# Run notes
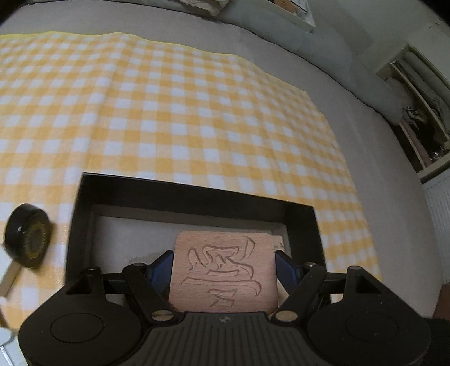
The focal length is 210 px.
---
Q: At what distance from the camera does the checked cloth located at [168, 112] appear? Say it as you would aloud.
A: Twenty-six centimetres.
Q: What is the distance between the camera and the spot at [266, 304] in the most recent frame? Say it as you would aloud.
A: Twelve centimetres.
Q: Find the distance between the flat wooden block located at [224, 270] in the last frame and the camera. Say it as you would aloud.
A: Thirteen centimetres.
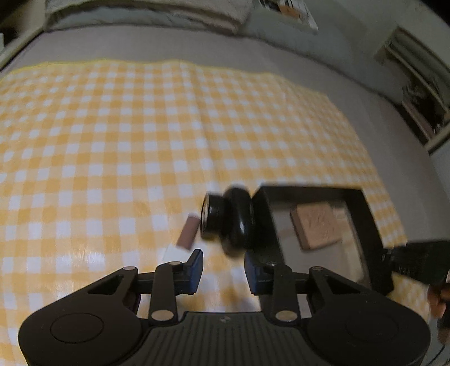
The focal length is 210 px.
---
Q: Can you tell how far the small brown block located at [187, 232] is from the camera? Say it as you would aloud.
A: Twenty-three centimetres.
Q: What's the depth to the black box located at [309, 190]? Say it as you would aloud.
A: Twenty-six centimetres.
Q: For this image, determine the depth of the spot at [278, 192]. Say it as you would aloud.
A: Twenty-five centimetres.
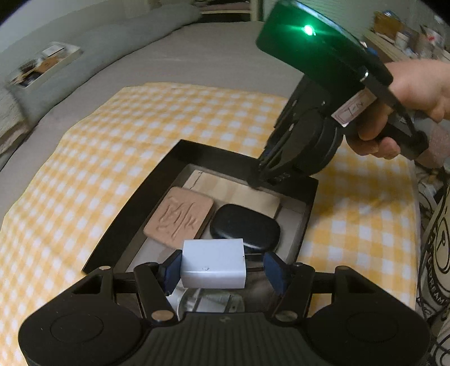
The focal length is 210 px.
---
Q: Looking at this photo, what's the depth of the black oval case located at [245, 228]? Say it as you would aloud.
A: Twenty-two centimetres.
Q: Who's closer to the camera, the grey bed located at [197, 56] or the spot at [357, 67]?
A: The spot at [357, 67].
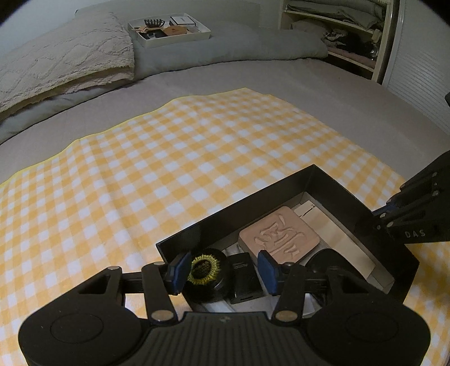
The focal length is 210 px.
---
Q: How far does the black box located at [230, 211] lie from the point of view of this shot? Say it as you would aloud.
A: Nineteen centimetres.
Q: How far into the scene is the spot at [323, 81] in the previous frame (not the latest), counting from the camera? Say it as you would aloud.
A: Nine centimetres.
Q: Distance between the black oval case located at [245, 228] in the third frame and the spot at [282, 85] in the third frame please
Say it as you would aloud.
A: Forty-three centimetres.
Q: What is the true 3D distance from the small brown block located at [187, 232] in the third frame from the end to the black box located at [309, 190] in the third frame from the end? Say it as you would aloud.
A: Seventeen centimetres.
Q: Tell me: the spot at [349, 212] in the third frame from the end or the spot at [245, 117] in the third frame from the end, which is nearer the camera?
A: The spot at [349, 212] in the third frame from the end.
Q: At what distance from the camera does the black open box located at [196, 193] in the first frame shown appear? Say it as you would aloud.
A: Fifteen centimetres.
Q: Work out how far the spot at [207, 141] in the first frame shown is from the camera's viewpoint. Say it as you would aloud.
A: Twenty-six centimetres.
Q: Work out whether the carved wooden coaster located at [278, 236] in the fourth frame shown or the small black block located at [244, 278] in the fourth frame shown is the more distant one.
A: The carved wooden coaster.
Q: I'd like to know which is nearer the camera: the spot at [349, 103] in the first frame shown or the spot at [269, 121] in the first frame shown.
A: The spot at [269, 121] in the first frame shown.
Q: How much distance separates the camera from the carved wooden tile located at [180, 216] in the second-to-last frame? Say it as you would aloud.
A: Twenty-five centimetres.
